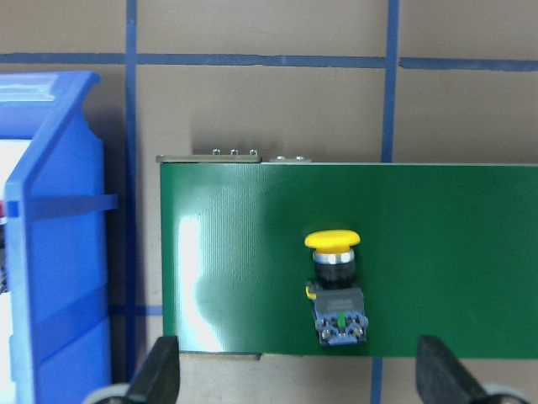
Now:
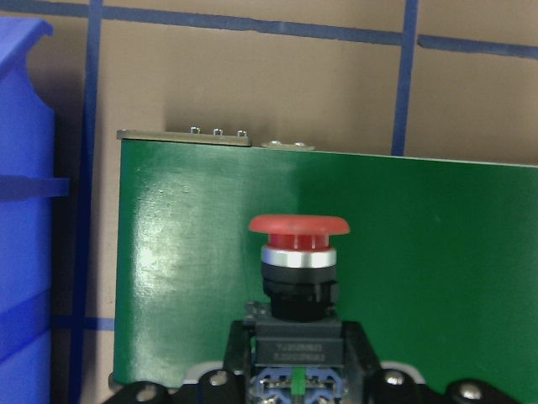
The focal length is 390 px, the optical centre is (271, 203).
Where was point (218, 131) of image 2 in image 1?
[234, 152]
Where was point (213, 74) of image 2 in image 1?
[229, 102]
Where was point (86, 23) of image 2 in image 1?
[124, 69]
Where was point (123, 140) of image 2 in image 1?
[161, 163]
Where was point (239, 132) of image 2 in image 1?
[251, 151]
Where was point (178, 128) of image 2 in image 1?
[203, 149]
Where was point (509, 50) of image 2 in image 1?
[479, 65]
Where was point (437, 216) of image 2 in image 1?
[416, 211]
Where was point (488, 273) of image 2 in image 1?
[461, 255]
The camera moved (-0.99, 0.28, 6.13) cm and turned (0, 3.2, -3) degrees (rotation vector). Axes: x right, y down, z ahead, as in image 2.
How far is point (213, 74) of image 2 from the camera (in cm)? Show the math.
Same point in image 1: (229, 102)
Lens distortion: small
Without the rotation = (229, 102) rotated by (0, -3.2, 3) degrees = (212, 99)
Disparity in y = 99 − 74 = 25 px
Pixels from centre = 99 − 203 = -104 px
Depth = (focal length × move down − pixels from centre × move ahead) ÷ disparity = (390 × 0.28 − (-104) × 6.13) ÷ 25 = (109.2 − (-637.52)) ÷ 25 = 746.72 ÷ 25 = 29.9 cm
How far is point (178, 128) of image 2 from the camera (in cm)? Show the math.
Same point in image 1: (203, 149)
Lens distortion: small
Without the rotation = (203, 149) rotated by (0, -3.2, 3) degrees = (183, 144)
Disparity in y = 144 − 128 = 16 px
Pixels from centre = 144 − 203 = -59 px
Depth = (focal length × move down − pixels from centre × move ahead) ÷ disparity = (390 × 0.28 − (-59) × 6.13) ÷ 16 = (109.2 − (-361.67)) ÷ 16 = 470.87 ÷ 16 = 29.4 cm
